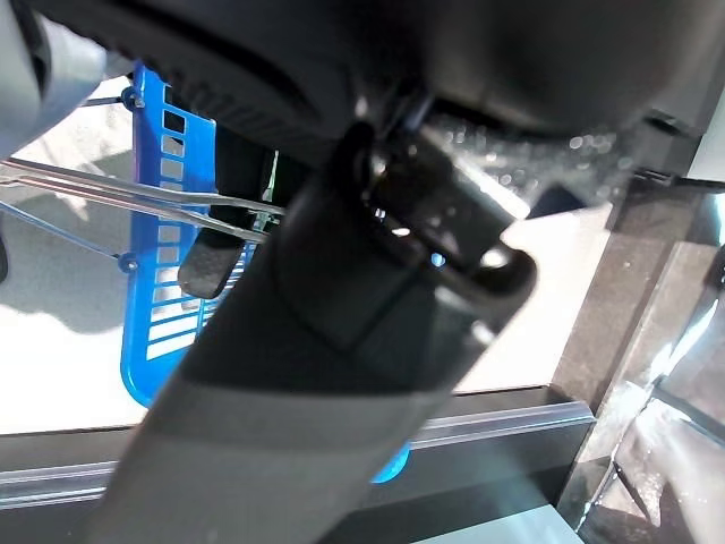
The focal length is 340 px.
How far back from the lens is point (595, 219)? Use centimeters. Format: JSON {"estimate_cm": 79.6}
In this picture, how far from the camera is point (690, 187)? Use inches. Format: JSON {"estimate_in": 25.5}
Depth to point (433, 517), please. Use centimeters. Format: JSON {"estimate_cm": 76.0}
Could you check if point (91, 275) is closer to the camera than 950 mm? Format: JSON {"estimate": true}
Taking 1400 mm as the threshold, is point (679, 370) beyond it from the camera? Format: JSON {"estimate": false}
